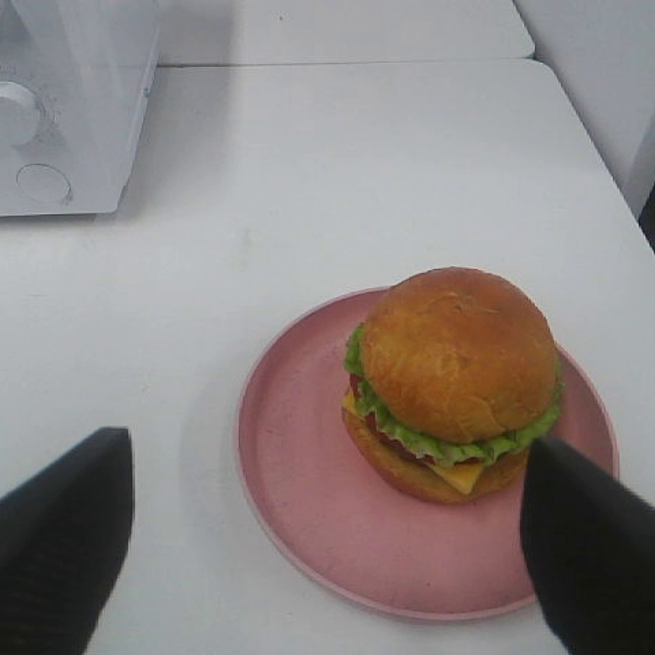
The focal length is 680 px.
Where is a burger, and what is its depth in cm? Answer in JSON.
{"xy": [453, 385], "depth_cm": 31.5}
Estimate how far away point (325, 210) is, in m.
0.53
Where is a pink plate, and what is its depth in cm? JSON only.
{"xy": [307, 478], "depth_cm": 37.2}
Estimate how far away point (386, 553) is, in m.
0.34
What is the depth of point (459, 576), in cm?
33.6
